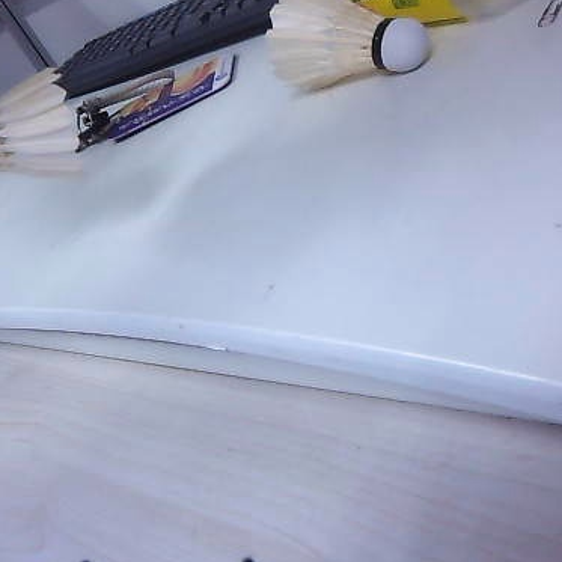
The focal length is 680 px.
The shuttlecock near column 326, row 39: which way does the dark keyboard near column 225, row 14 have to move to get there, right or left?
right
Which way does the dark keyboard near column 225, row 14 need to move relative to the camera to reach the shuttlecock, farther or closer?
closer
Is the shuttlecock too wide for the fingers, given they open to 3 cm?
yes
